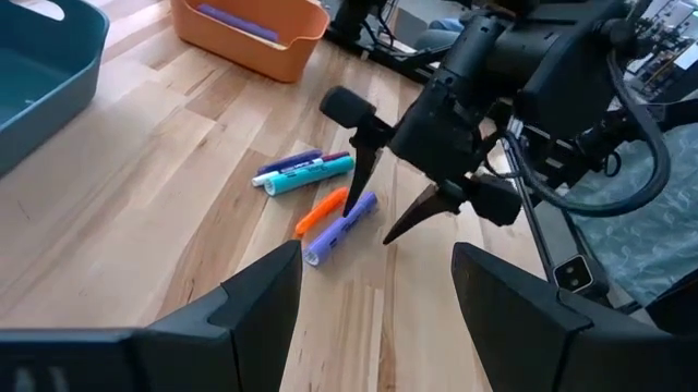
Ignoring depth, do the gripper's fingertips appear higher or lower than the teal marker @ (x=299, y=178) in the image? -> In the image, the gripper's fingertips appear lower than the teal marker @ (x=299, y=178).
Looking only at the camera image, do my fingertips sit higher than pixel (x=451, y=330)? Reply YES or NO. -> YES.
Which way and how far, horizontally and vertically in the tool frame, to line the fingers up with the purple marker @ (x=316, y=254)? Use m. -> It's 0.041 meters left and 0.098 meters down.
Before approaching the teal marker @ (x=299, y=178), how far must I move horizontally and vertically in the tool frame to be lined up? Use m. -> Move the gripper 0.065 meters left and 0.050 meters down.
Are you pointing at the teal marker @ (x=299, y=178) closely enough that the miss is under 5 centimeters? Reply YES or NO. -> NO
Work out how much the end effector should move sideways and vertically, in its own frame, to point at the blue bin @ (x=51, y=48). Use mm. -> The alignment correction needed for the blue bin @ (x=51, y=48) in the tool frame is 294 millimeters left and 77 millimeters up.
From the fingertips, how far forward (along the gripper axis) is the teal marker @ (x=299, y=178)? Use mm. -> 259 millimeters from the fingertips.
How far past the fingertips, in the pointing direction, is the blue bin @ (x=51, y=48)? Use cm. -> 26.2 centimeters in the pointing direction.
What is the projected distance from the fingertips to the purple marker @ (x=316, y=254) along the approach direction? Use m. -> Something like 0.182 meters.
